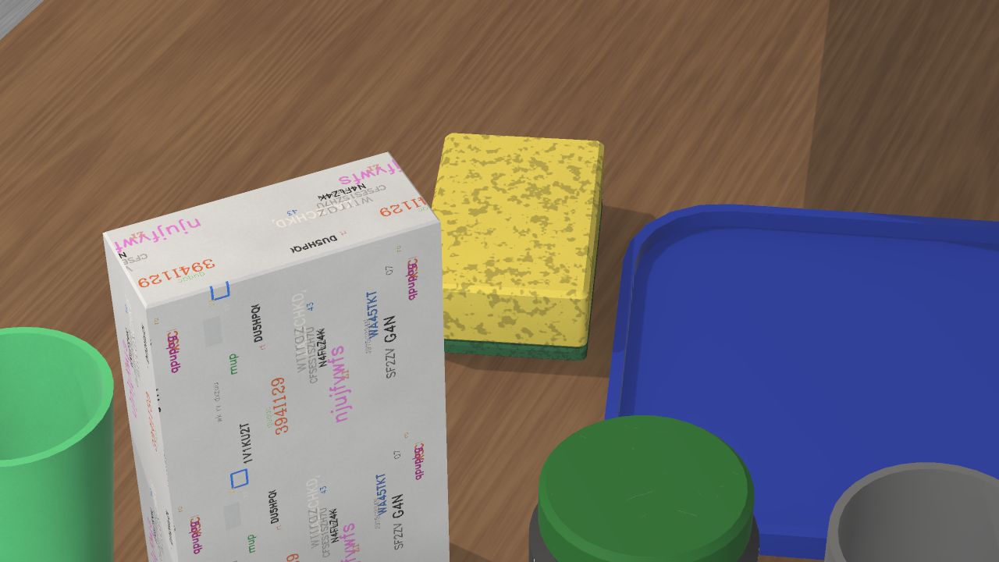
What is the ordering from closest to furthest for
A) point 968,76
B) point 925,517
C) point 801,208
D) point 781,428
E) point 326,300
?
point 326,300 → point 925,517 → point 781,428 → point 801,208 → point 968,76

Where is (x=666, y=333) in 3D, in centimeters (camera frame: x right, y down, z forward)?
(6.4, 2.0, 91.3)

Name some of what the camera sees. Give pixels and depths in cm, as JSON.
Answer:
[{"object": "sponge", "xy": [519, 243], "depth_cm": 90.7}]

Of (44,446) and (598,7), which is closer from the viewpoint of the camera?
(44,446)

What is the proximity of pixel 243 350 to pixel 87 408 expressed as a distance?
0.102 m

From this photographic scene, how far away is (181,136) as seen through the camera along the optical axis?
1.018 m

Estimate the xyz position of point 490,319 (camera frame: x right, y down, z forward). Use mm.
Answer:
(-3, 14, 896)

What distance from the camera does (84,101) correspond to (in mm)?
1038

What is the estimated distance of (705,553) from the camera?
0.638 meters

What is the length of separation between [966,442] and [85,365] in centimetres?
31.8

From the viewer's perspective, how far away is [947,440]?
0.867m

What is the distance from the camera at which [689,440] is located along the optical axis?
0.670 m

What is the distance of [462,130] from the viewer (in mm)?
1021

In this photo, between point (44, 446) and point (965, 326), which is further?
point (965, 326)

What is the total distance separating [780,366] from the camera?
2.947 ft

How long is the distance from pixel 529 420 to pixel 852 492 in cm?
17.1

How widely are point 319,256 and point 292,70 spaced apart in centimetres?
37.0

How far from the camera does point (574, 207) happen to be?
925 millimetres
